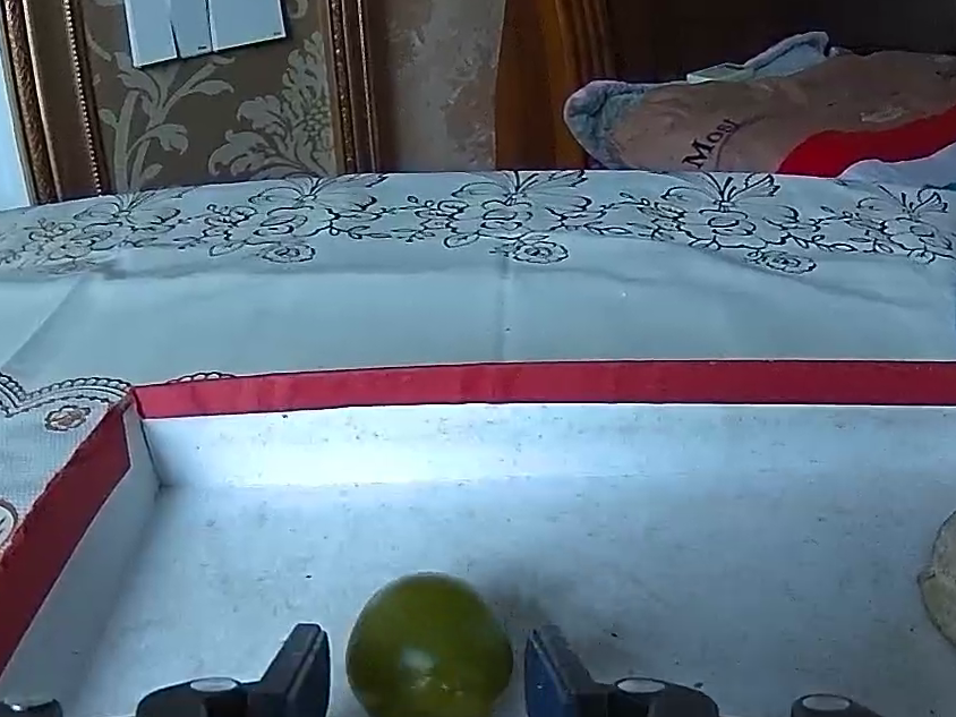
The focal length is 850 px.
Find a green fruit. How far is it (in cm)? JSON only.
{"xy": [426, 648], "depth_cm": 15.1}
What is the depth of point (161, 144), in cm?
82.1
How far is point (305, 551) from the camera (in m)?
0.22
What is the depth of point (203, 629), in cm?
20.1
